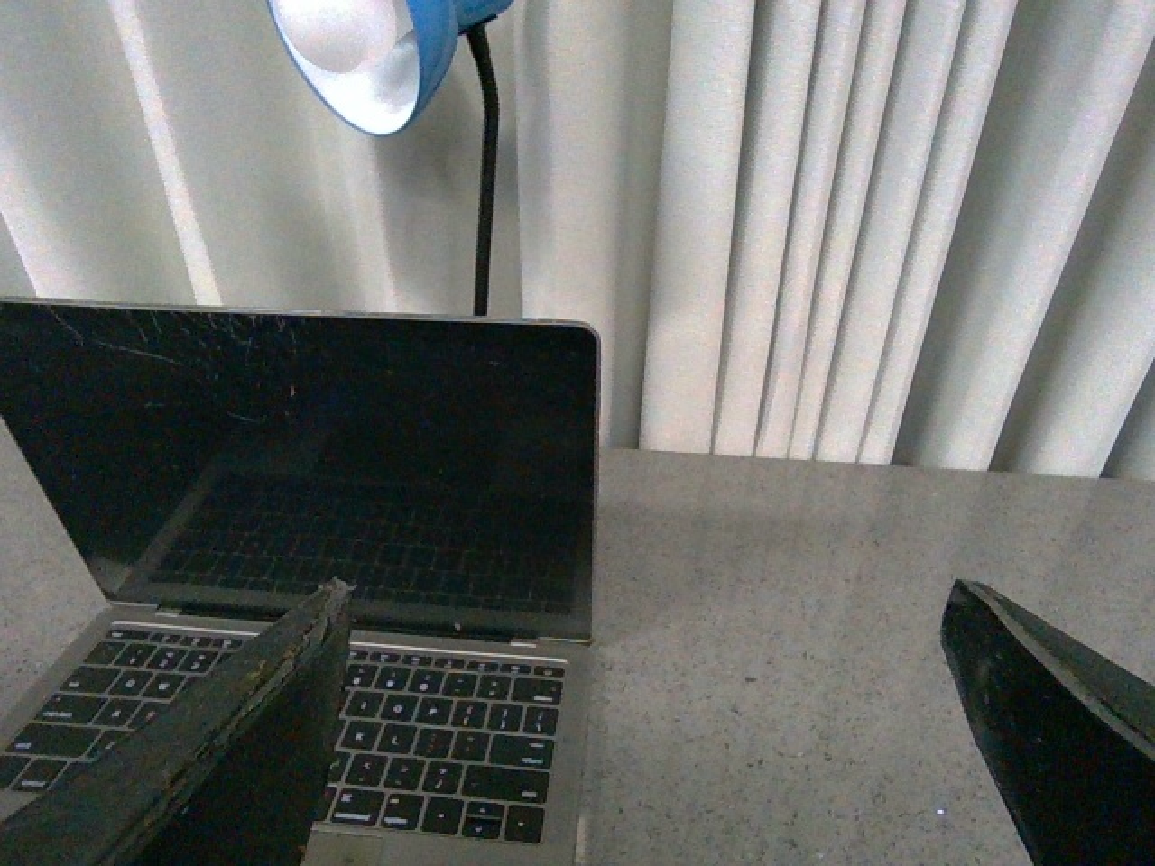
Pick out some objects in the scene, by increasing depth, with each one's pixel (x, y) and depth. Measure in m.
1. silver laptop: [183, 450], 0.354 m
2. blue and white lamp: [376, 64], 0.360 m
3. white curtain: [874, 231], 0.501 m

